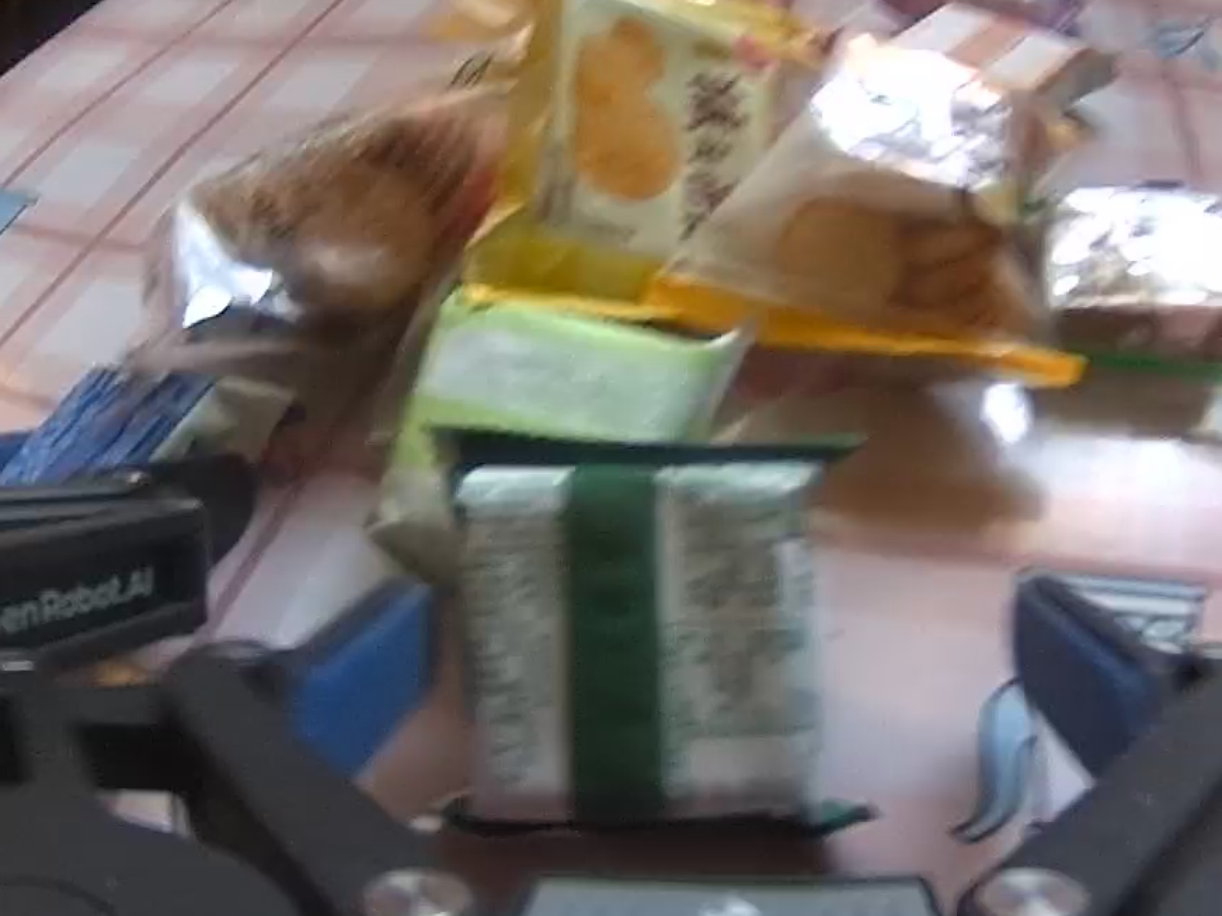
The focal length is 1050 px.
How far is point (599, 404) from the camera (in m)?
0.163
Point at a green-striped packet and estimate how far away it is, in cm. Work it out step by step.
Pixel: (634, 588)
Edge pixels: (466, 627), (818, 636)
Span in the image = √((818 − 466)² + (636 − 627)²) = 352 px
Physical span ≈ 4.6 cm
Distance from the camera = focal length × physical span ÷ span in the image = 1050 × 4.6 ÷ 352 = 13.7 cm
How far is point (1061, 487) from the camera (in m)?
0.184
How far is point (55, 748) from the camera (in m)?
0.070
